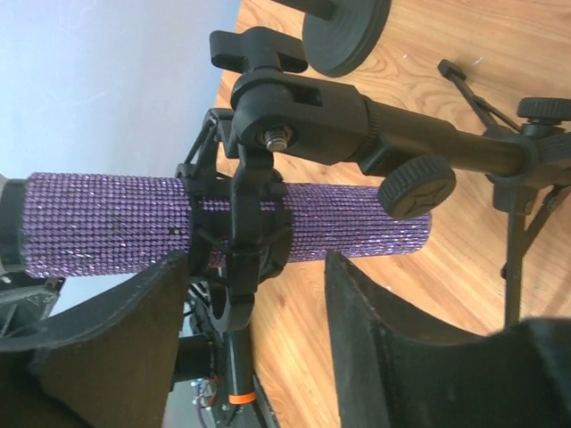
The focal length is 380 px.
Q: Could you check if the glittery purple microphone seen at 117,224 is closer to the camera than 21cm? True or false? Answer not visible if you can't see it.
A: true
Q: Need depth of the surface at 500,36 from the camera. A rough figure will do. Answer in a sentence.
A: It's about 24cm away.
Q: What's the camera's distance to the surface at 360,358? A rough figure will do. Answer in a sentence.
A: I'd estimate 8cm.
